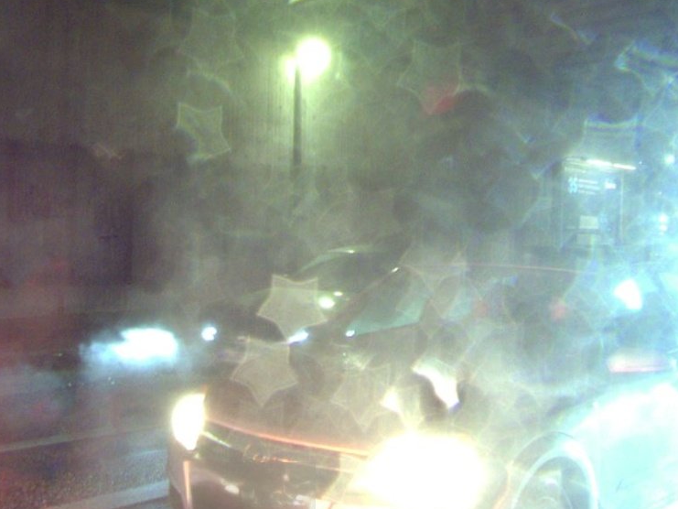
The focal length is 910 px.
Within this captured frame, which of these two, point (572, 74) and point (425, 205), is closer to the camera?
point (425, 205)

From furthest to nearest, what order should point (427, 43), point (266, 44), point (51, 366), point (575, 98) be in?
point (575, 98), point (427, 43), point (266, 44), point (51, 366)

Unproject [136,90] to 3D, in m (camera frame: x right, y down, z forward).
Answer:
(-3.12, -2.45, 13.71)

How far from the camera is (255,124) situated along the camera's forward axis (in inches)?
624

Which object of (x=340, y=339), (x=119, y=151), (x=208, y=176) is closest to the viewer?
(x=340, y=339)

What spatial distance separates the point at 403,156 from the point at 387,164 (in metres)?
0.64

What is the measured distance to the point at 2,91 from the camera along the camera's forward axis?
1190 centimetres

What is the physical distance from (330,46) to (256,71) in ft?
14.9

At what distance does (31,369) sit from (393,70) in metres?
12.3

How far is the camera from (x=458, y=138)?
21127mm

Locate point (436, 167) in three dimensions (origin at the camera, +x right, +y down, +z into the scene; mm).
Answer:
(2061, -1813, 20343)

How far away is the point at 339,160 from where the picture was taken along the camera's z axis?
58.1ft

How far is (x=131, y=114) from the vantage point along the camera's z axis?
1367cm

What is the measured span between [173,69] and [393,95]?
19.7ft

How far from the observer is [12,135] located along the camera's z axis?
39.5 feet

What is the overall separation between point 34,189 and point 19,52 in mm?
1866

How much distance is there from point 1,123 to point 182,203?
3475 mm

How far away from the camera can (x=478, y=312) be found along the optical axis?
5589 millimetres

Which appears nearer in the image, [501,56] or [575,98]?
[501,56]

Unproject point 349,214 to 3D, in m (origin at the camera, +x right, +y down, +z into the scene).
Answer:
(0.15, -0.75, 17.99)

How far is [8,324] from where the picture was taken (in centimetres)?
1153

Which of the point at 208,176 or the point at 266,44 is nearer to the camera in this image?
the point at 208,176

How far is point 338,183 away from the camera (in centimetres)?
1775
